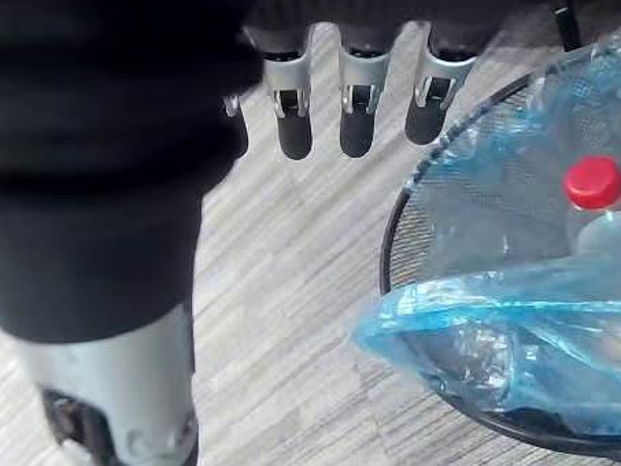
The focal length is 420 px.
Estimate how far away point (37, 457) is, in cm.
106.4
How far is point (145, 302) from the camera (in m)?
0.064
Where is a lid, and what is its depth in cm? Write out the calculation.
Position in the image: (594, 180)
Endpoints: (594, 156), (594, 209)
Size in the image = 209 - 156 = 53 px
True size ≈ 3.0 cm
Depth = focal length * true size / size in the image = 420 * 3.0 / 53 = 23.8 cm
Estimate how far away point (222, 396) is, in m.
0.730
